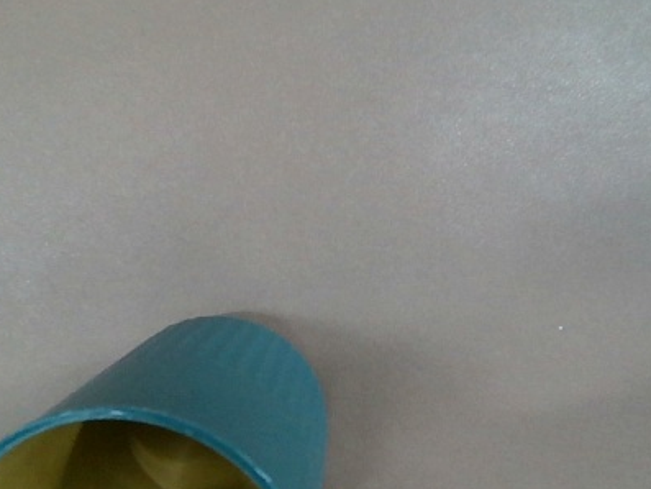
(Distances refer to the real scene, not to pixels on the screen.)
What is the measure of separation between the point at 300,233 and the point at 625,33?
0.131 meters

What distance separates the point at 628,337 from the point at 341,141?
12.2 cm

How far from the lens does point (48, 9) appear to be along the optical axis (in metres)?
0.235

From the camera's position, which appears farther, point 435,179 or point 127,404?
point 435,179

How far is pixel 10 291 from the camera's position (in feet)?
0.772

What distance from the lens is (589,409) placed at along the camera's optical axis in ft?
0.716

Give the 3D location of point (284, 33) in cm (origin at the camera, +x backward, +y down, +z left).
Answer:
(-22.9, -7.3, 1.4)

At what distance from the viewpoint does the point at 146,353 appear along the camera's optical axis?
17.5 centimetres

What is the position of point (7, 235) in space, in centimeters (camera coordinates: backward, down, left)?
(-23.6, -0.3, 11.6)

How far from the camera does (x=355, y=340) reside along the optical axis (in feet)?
0.739

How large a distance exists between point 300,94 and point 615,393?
6.04 inches

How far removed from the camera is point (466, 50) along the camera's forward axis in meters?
0.224

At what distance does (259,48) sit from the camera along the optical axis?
229 mm

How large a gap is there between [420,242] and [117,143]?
0.114m

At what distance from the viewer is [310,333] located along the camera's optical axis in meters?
0.227

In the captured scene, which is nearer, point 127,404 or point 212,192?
point 127,404

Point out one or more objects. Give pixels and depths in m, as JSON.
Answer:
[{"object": "teal wall", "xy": [222, 391], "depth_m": 0.153}]
